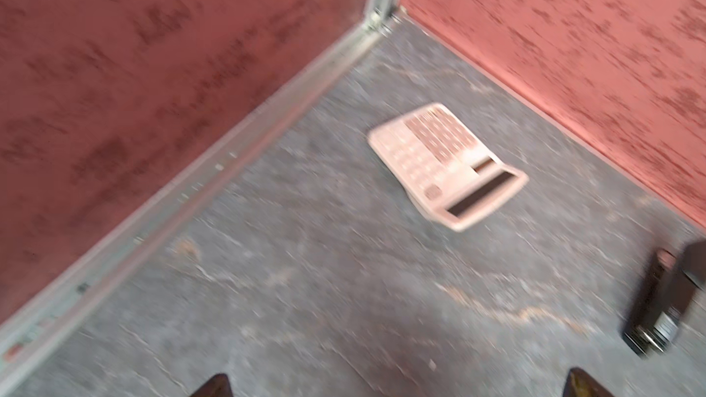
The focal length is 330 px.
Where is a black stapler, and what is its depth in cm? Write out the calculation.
Position in the image: (666, 301)
Endpoints: (632, 350), (697, 240)
Size in the image = √((697 − 632)² + (350 − 240)²) = 128 px
Real size ≈ 14.7 cm
Depth = focal length × real size / size in the image = 330 × 14.7 / 128 = 37.9 cm
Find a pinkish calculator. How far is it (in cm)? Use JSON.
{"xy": [444, 165], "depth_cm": 35.9}
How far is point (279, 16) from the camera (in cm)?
33.7
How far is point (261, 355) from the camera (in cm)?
25.3
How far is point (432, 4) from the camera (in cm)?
50.0
